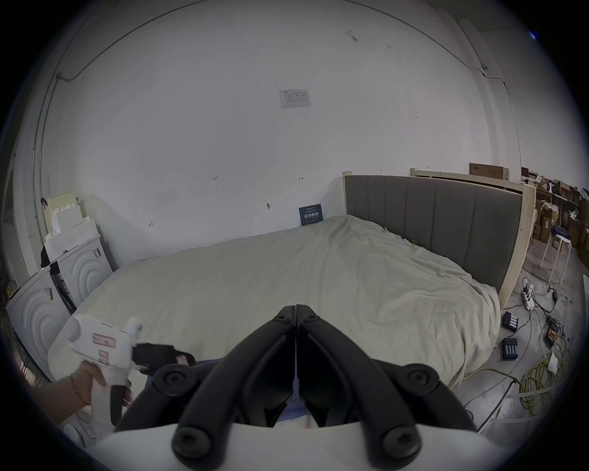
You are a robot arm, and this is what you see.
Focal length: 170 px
(1) please estimate depth for point <278, 123>
No need to be exact.
Solution: 1092 millimetres
(2) Depth to point <219, 330>, please. No need to be exact.
Solution: 425 millimetres
(3) From the viewpoint of this shot, is point <291, 243> under 1800 millimetres away? (Y/N)
Solution: Y
(4) Tell me if point <232, 101> is beyond 400 millimetres from the camera. (Y/N)
Solution: Y
